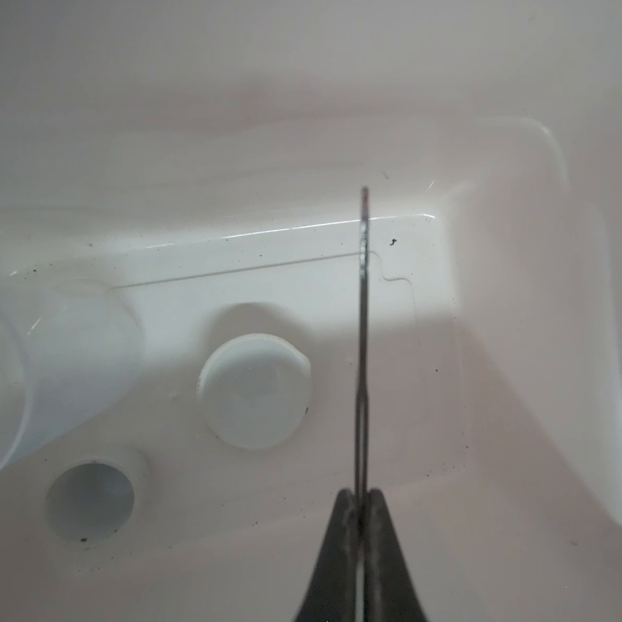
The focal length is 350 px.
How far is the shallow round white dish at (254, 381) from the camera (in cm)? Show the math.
Physical span: about 6.4 cm
Edge pixels: (253, 334), (253, 449)
Span in pixels = 449 - 334 = 115 px
Depth = focal length * physical span / span in pixels = 350 * 6.4 / 115 = 19.5 cm
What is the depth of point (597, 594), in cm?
15.1
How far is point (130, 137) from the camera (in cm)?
11.1
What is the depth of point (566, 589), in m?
0.158
